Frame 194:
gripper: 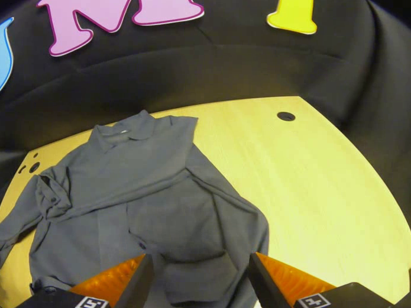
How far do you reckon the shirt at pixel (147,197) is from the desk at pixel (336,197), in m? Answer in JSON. {"estimate_m": 0.368}
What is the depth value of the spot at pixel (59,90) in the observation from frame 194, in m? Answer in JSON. {"estimate_m": 0.379}
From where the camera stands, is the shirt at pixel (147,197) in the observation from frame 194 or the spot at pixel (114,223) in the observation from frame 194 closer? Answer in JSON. {"estimate": "spot at pixel (114,223) in the observation from frame 194"}
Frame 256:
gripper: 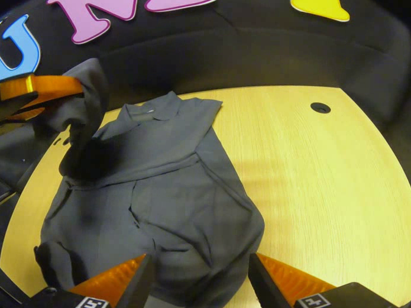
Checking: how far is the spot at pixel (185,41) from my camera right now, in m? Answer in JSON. {"estimate_m": 0.384}
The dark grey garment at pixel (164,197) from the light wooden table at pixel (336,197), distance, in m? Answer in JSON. {"estimate_m": 0.297}
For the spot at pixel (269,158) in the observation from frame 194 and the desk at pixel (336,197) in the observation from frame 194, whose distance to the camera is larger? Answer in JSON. {"estimate": "spot at pixel (269,158) in the observation from frame 194"}
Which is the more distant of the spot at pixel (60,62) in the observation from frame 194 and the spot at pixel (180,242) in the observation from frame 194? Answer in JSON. {"estimate": "spot at pixel (60,62) in the observation from frame 194"}
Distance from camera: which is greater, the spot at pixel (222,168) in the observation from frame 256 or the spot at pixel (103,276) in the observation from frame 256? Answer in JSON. {"estimate": "spot at pixel (222,168) in the observation from frame 256"}
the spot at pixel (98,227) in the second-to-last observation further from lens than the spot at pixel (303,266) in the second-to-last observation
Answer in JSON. {"estimate": true}
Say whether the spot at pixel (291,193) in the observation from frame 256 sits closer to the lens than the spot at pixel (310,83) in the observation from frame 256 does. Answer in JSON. {"estimate": true}
